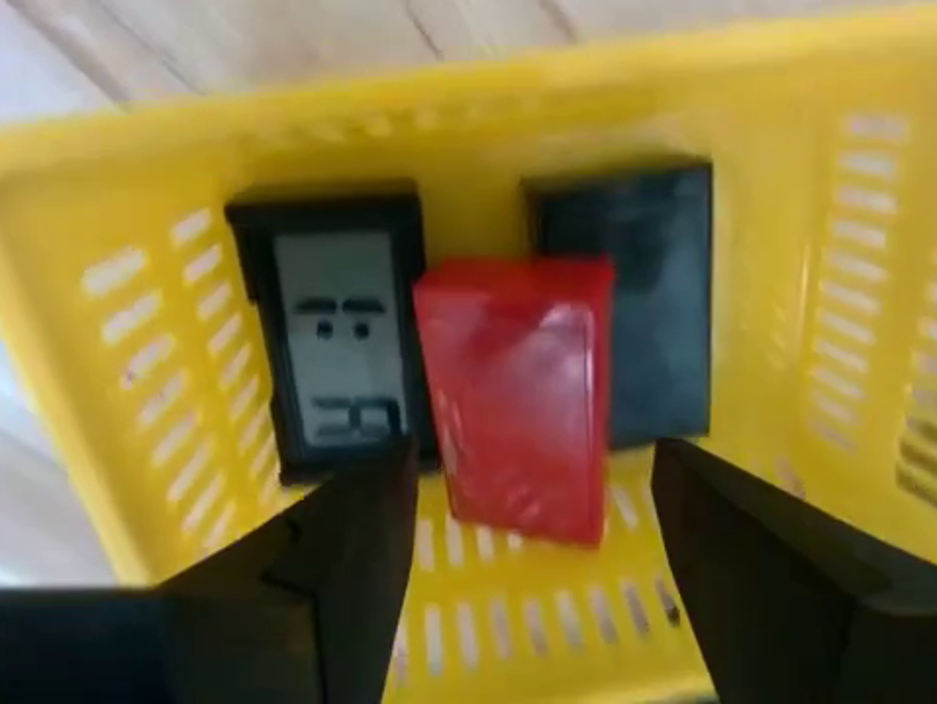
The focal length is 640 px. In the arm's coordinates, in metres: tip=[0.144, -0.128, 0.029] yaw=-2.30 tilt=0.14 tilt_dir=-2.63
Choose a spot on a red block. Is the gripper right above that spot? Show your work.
Red block: pixel (516, 399)
Going straight down, the gripper lands at: (525, 429)
Offset right in the picture ≈ -0.003 m
Offset up in the picture ≈ 0.006 m
Picture right, in the arm's axes = (cos(yaw), sin(yaw)) = (cos(-2.30), sin(-2.30)) = (-0.666, -0.746)
Picture up, in the arm's axes = (-sin(yaw), cos(yaw)) = (0.746, -0.666)
Move = offset right × picture right + offset up × picture up = -0.003 × (-0.666, -0.746) + 0.006 × (0.746, -0.666) = (0.006, -0.002) m
New position = tip + move = (0.144, -0.128) + (0.006, -0.002) = (0.150, -0.130) m
Distance to move = √(0.006² + (-0.002)²) = 0.006 m
Lined up (within 0.02 m)? 0.006 < 0.02, so yes
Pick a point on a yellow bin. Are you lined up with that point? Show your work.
Yellow bin: pixel (106, 352)
Going straight down, the gripper lands at: (525, 429)
Offset right in the picture ≈ -0.063 m
Offset up in the picture ≈ 0.025 m
Picture right, in the arm's axes = (cos(yaw), sin(yaw)) = (cos(-2.30), sin(-2.30)) = (-0.666, -0.746)
Picture up, in the arm's axes = (-sin(yaw), cos(yaw)) = (0.746, -0.666)
Move = offset right × picture right + offset up × picture up = -0.063 × (-0.666, -0.746) + 0.025 × (0.746, -0.666) = (0.061, 0.030) m
New position = tip + move = (0.144, -0.128) + (0.061, 0.030) = (0.205, -0.098) m
Distance to move = √(0.061² + 0.030²) = 0.068 m
Lined up (within 0.02 m)? 0.068 ≥ 0.02, so no
